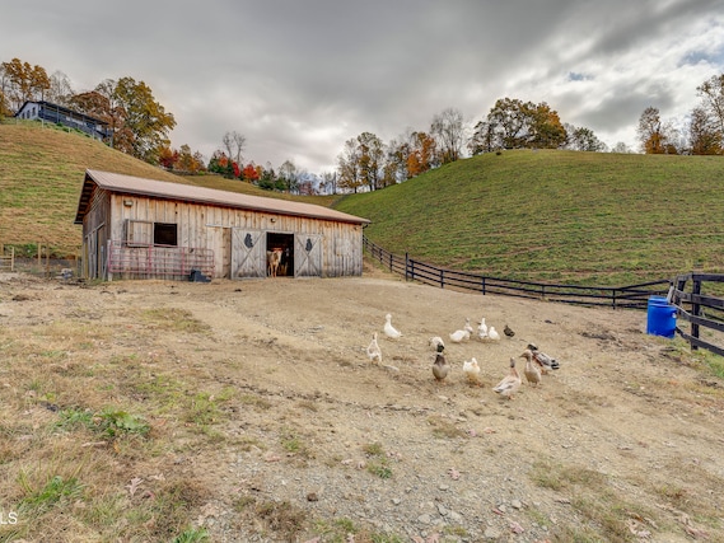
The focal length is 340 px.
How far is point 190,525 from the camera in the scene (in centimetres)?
204

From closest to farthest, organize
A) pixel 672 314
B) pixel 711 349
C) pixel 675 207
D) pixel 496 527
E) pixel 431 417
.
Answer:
1. pixel 496 527
2. pixel 431 417
3. pixel 711 349
4. pixel 672 314
5. pixel 675 207

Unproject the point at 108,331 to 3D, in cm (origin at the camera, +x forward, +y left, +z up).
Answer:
(604, 456, -108)

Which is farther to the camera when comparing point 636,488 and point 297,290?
point 297,290

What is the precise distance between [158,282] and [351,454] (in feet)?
43.5

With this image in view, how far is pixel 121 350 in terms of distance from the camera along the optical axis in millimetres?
5120

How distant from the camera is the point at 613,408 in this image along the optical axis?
4810 millimetres

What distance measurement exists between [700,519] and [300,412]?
3.54 meters

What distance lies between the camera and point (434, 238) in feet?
101

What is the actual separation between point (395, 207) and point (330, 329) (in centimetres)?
3849

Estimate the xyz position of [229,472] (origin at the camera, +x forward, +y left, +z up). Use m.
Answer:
(2.63, 1.03, -1.57)

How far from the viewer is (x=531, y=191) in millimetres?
34574

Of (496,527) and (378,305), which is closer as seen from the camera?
(496,527)

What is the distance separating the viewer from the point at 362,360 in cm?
600

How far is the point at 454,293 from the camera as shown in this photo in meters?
15.7

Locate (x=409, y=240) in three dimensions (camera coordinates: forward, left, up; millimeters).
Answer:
(32281, -4469, 2912)

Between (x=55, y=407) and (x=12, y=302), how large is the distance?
714 centimetres

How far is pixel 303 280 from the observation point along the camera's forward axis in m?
17.1

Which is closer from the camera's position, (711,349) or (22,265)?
(711,349)

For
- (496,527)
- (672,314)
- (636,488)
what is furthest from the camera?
(672,314)

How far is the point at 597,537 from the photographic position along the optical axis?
2380 millimetres

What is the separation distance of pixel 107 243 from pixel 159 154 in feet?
196

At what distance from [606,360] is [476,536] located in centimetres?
646
